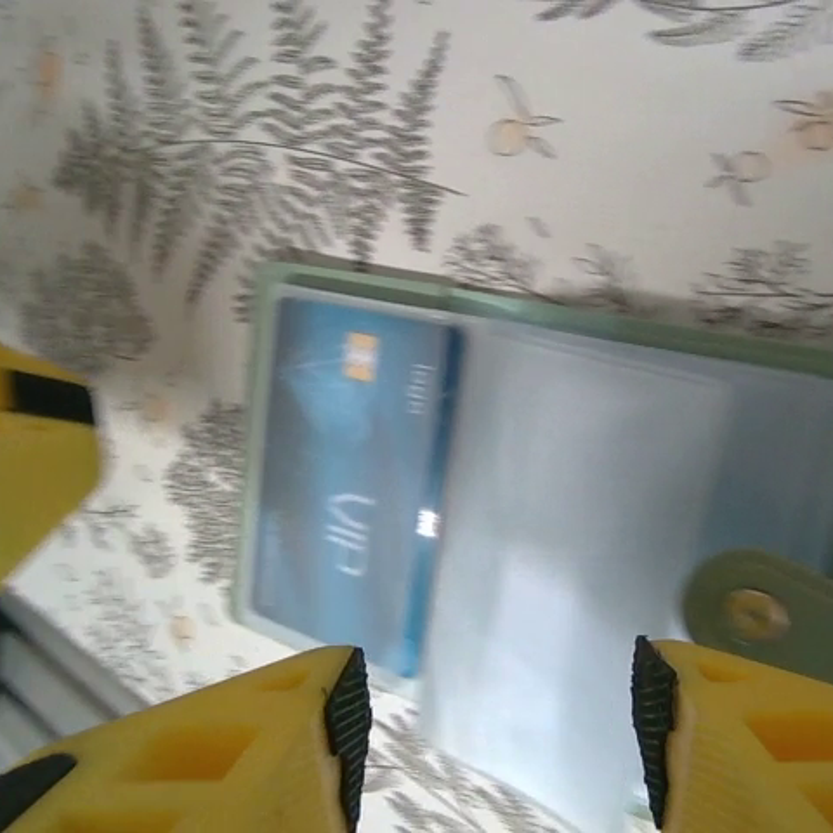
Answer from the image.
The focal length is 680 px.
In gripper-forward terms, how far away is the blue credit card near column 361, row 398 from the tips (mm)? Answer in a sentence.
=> Counting only the direction the gripper points, the blue credit card near column 361, row 398 is ahead of the jaw tips by 85 millimeters.
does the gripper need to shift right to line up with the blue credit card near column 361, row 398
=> No.
